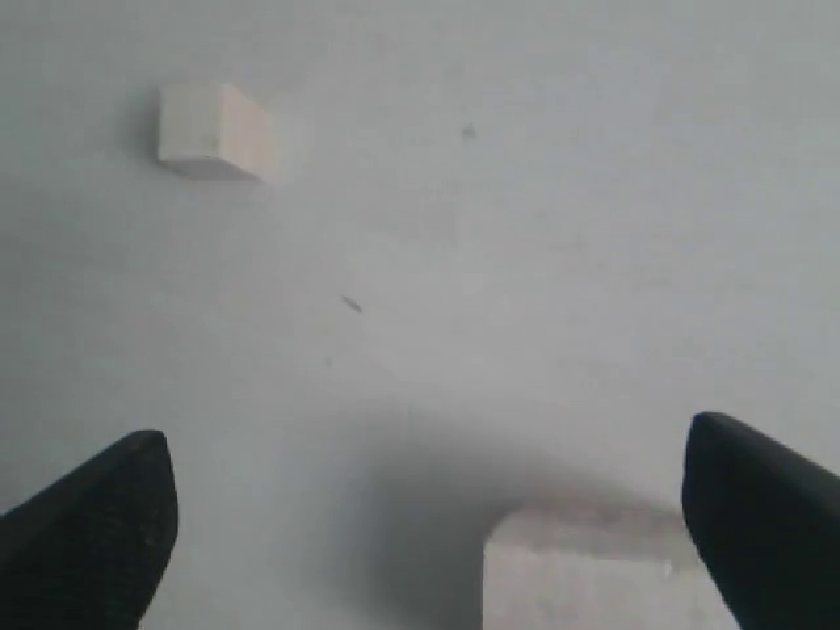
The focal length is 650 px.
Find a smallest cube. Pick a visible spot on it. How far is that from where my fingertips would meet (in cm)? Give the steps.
Where the fingertips would meet: at (426, 471), depth ≈ 12.0 cm
Smallest cube: at (214, 130), depth ≈ 34.6 cm
Ahead = object depth - fingertip depth = 34.6 - 12.0 = 22.6 cm
Right of the fingertips ≈ -11.0 cm
Down from the fingertips ≈ -11.8 cm
Total distance = √(ahead² + right² + down²) = √(22.6² + (-11.0)² + (-11.8)²) = 27.8 cm
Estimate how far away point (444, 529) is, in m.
0.319
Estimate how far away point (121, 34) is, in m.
0.426
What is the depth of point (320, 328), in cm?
35.6
